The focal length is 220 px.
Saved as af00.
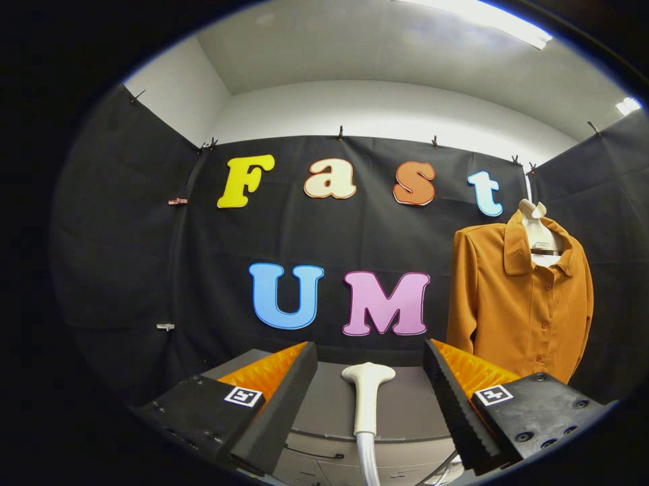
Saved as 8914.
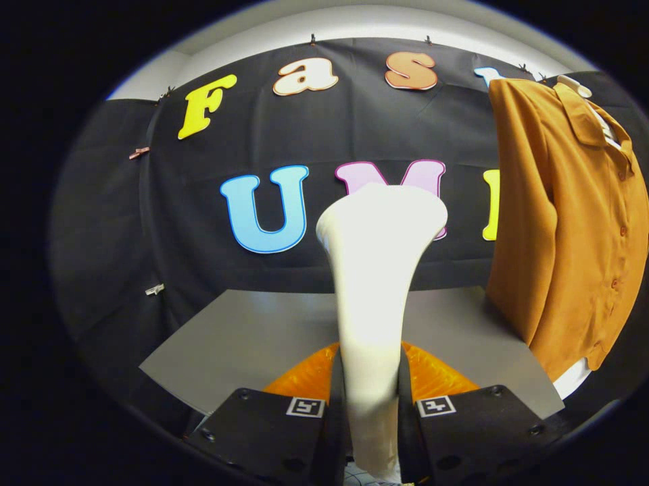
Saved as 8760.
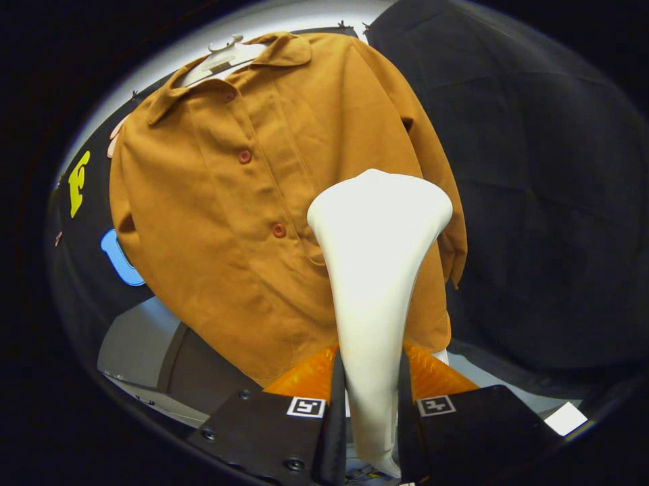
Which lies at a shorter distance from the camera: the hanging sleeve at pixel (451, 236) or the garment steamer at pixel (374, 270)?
The garment steamer
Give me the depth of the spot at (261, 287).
About 0.254 metres
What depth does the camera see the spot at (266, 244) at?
About 0.245 metres
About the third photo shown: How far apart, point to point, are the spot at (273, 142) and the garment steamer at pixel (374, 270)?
About 0.192 metres
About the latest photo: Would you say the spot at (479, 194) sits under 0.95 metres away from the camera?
Yes
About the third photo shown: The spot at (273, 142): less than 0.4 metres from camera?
Yes
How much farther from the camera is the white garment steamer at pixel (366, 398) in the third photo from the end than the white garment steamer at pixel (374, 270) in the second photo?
0.184 metres
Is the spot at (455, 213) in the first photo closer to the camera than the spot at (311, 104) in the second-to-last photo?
No
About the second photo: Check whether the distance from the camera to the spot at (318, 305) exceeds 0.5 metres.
No
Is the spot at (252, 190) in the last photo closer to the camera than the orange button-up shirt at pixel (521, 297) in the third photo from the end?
Yes
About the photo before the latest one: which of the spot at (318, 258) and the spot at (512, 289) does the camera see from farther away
The spot at (318, 258)
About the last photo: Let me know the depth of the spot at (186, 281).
About 0.244 metres
